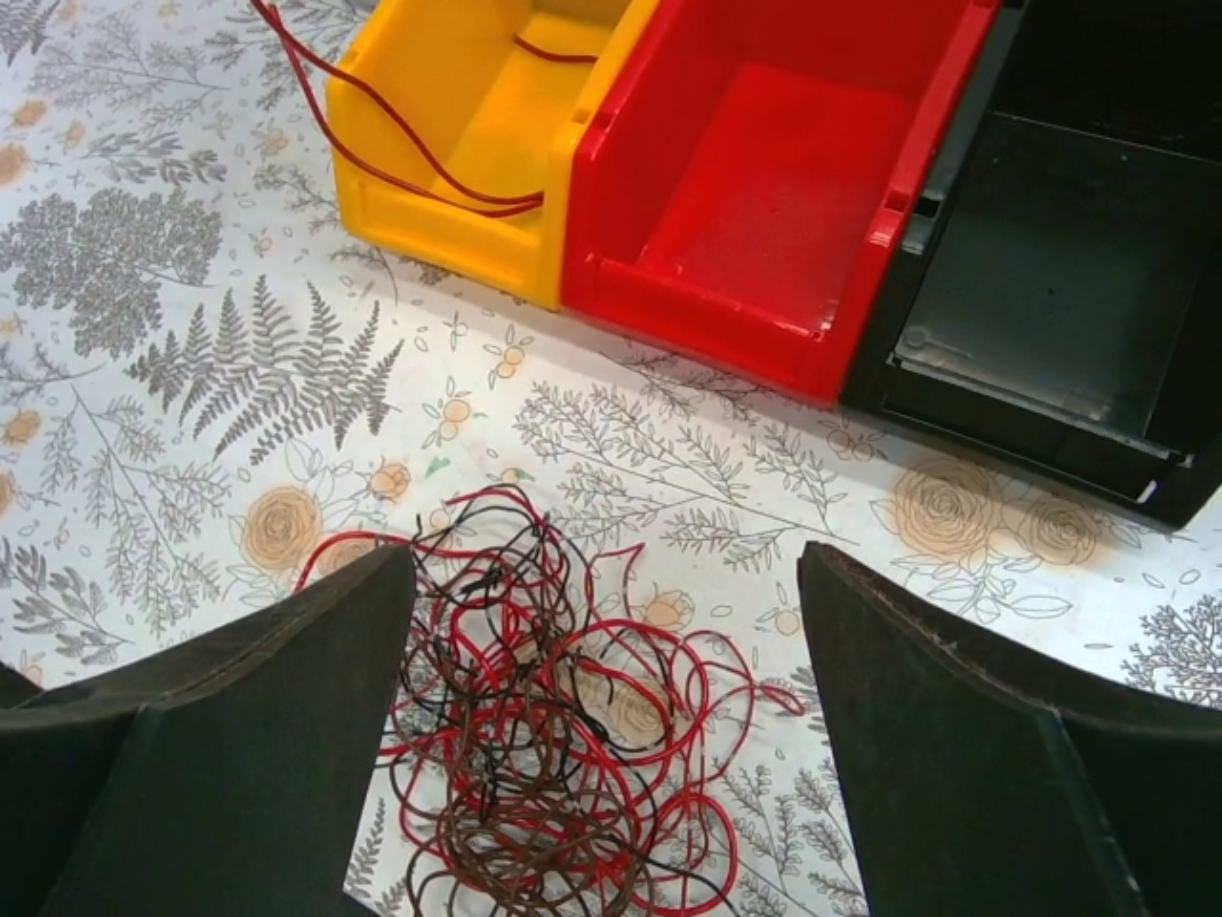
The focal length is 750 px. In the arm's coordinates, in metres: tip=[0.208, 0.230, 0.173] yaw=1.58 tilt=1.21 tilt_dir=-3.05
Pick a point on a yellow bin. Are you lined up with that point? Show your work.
Yellow bin: pixel (503, 113)
Spot straight below the gripper: (693, 643)
Error right in the picture ≈ -0.091 m
Error up in the picture ≈ 0.270 m
Picture right, in the arm's axes = (cos(yaw), sin(yaw)) = (cos(1.58), sin(1.58)) = (-0.009, 1.000)
Picture up, in the arm's axes = (-sin(yaw), cos(yaw)) = (-1.000, -0.009)
Move = error right × picture right + error up × picture up = -0.091 × (-0.009, 1.000) + 0.270 × (-1.000, -0.009) = (-0.269, -0.093) m
New position = tip + move = (0.208, 0.230) + (-0.269, -0.093) = (-0.061, 0.137) m
Length of the move = √((-0.269)² + (-0.093)²) = 0.285 m
Lined up (within 0.02 m)? 0.285 ≥ 0.02, so no
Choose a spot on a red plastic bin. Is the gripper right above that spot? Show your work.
Red plastic bin: pixel (753, 161)
Spot straight below the gripper: (693, 643)
Error right in the picture ≈ 0.035 m
Error up in the picture ≈ 0.220 m
Picture right, in the arm's axes = (cos(yaw), sin(yaw)) = (cos(1.58), sin(1.58)) = (-0.009, 1.000)
Picture up, in the arm's axes = (-sin(yaw), cos(yaw)) = (-1.000, -0.009)
Move = error right × picture right + error up × picture up = 0.035 × (-0.009, 1.000) + 0.220 × (-1.000, -0.009) = (-0.220, 0.033) m
New position = tip + move = (0.208, 0.230) + (-0.220, 0.033) = (-0.012, 0.263) m
Length of the move = √((-0.220)² + 0.033²) = 0.222 m
Lined up (within 0.02 m)? 0.222 ≥ 0.02, so no
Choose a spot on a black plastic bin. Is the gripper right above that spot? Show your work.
Black plastic bin: pixel (1045, 329)
Spot straight below the gripper: (693, 643)
Error right in the picture ≈ 0.146 m
Error up in the picture ≈ 0.121 m
Picture right, in the arm's axes = (cos(yaw), sin(yaw)) = (cos(1.58), sin(1.58)) = (-0.009, 1.000)
Picture up, in the arm's axes = (-sin(yaw), cos(yaw)) = (-1.000, -0.009)
Move = error right × picture right + error up × picture up = 0.146 × (-0.009, 1.000) + 0.121 × (-1.000, -0.009) = (-0.122, 0.145) m
New position = tip + move = (0.208, 0.230) + (-0.122, 0.145) = (0.086, 0.375) m
Length of the move = √((-0.122)² + 0.145²) = 0.189 m
Lined up (within 0.02 m)? 0.189 ≥ 0.02, so no
